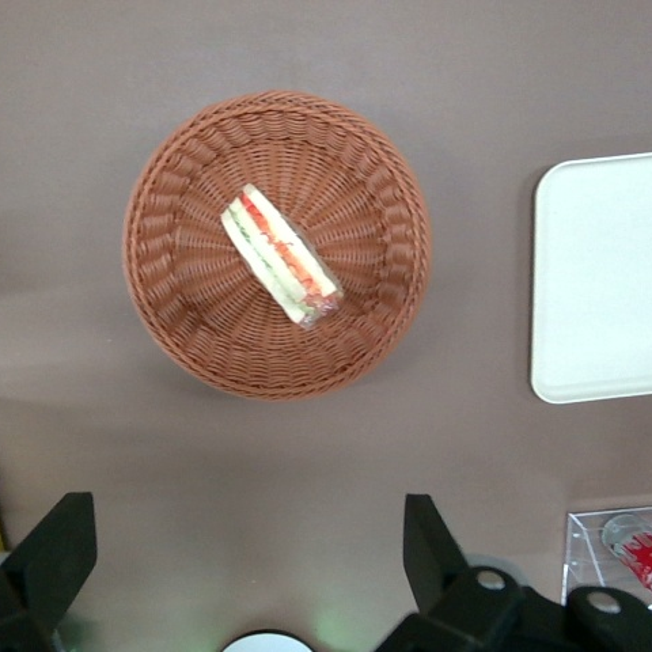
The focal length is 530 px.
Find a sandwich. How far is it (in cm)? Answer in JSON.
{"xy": [280, 257], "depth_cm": 46.0}
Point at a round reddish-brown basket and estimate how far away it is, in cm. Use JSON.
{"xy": [181, 300], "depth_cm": 55.3}
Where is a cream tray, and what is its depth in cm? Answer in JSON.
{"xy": [636, 272], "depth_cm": 56.6}
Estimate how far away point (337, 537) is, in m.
0.657
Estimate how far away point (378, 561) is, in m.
0.667
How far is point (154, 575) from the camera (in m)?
0.670
